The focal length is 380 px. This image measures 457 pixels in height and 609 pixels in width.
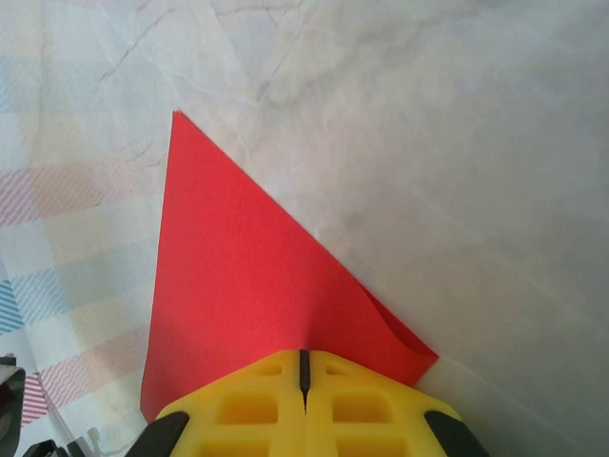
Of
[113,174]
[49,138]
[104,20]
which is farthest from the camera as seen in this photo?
[49,138]

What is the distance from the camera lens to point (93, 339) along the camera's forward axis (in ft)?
0.864

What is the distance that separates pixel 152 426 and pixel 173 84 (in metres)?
0.088

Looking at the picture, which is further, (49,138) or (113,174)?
(49,138)

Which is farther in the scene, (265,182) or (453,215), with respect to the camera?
(265,182)

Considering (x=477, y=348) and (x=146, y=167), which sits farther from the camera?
(x=146, y=167)

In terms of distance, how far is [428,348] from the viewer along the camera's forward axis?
6.9 cm

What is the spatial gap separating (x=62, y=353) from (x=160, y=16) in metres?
0.396

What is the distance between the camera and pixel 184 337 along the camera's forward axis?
142 mm

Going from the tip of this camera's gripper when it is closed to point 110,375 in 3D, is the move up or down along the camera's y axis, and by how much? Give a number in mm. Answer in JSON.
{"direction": "down", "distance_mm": 65}

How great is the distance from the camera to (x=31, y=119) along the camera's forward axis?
0.229 metres

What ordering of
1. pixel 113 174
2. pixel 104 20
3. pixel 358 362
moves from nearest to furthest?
pixel 358 362
pixel 104 20
pixel 113 174

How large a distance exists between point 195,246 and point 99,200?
91mm

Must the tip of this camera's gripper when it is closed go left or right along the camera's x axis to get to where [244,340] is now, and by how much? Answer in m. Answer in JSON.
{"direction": "left", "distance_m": 0.018}

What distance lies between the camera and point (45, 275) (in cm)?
33.9

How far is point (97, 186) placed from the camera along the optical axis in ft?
0.575

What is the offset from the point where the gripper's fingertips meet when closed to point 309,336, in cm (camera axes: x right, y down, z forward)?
(0.1, -0.9, -0.3)

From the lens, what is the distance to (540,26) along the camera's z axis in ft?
0.151

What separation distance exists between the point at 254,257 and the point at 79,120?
128mm

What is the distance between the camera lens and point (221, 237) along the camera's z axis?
0.346 feet

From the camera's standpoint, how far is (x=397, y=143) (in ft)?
0.208

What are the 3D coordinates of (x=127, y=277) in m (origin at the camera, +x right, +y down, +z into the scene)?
(-0.083, 0.023, 0.179)

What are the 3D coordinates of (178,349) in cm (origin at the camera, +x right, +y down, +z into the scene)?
(-4.9, 4.8, 14.9)

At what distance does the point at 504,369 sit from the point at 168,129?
0.107 m

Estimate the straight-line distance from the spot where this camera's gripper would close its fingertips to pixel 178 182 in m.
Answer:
0.068

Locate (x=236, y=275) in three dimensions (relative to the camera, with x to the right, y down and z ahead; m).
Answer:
(-0.018, 0.013, 0.105)

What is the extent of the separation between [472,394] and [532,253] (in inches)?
1.13
